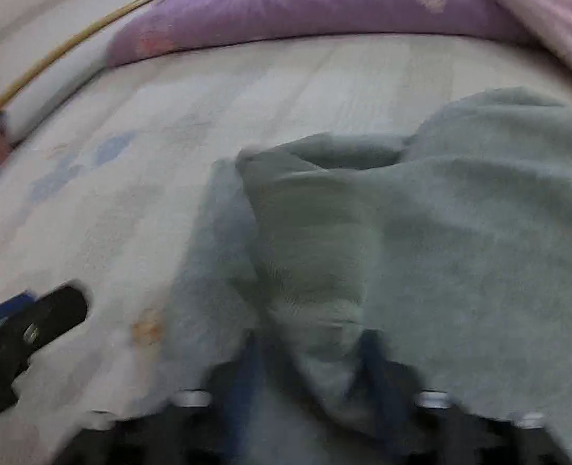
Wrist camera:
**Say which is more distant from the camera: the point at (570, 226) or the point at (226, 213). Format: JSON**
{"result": "point at (226, 213)"}

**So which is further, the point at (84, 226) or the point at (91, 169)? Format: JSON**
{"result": "point at (91, 169)"}

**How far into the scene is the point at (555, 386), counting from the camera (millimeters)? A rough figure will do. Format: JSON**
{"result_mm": 86}

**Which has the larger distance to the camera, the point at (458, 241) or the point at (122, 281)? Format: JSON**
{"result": "point at (122, 281)"}

